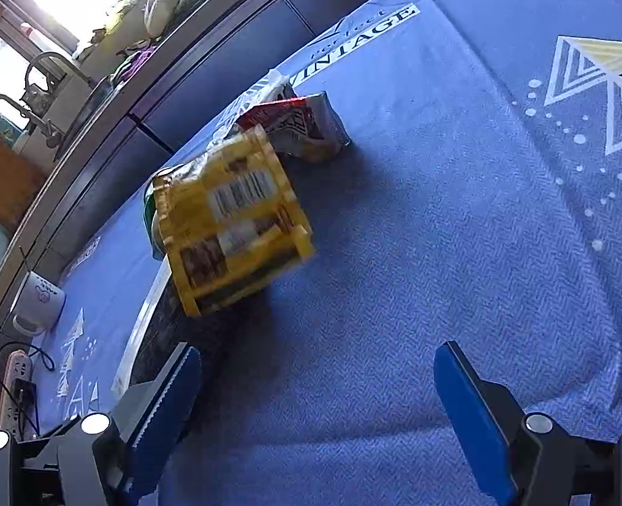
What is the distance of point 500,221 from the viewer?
15.2 centimetres

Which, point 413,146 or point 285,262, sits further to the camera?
point 413,146

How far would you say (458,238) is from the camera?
162 millimetres

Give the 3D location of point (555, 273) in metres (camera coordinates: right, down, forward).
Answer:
(0.096, 0.008, 0.125)

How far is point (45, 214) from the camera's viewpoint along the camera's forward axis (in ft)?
2.286

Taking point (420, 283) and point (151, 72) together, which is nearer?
point (420, 283)

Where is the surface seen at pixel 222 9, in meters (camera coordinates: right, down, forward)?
(-0.170, -0.464, 0.598)

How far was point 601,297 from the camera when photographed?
108mm

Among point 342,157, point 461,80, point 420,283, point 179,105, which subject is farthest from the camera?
point 179,105

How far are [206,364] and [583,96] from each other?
26.5cm

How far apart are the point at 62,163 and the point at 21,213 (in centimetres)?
66.3

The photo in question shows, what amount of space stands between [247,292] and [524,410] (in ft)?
0.458

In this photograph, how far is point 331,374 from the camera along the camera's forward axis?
0.172 m

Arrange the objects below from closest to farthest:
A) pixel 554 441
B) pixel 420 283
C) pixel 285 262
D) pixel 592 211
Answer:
1. pixel 554 441
2. pixel 592 211
3. pixel 420 283
4. pixel 285 262

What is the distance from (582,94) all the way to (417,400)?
17.3 centimetres

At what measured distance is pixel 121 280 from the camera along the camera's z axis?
1.337ft

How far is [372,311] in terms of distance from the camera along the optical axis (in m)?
0.176

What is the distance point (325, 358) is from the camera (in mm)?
180

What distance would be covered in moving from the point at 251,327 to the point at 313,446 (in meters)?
0.087

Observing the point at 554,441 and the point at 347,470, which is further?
the point at 347,470

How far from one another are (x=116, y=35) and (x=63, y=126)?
35.0 centimetres

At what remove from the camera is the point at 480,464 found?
0.241ft

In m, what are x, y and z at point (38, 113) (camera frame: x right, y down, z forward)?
(-0.927, -0.469, 0.971)
